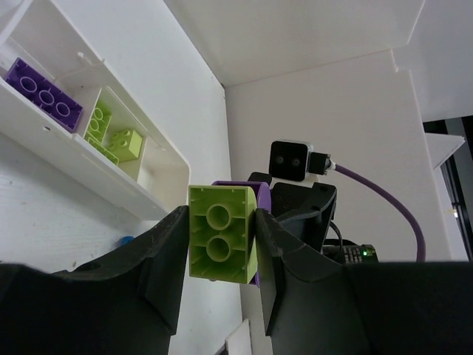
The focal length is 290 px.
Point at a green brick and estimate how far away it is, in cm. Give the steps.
Location: (222, 248)
Edge pixels: (223, 186), (223, 280)
Span in pixels = 280 - 186 = 94 px
Actual span ~ 4.6 cm
Distance = focal length * actual span / span in pixels = 290 * 4.6 / 94 = 14.2 cm
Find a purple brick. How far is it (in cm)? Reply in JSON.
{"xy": [24, 78], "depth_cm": 23.5}
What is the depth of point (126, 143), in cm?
34.0
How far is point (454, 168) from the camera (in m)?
3.38
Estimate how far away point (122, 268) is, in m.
0.07
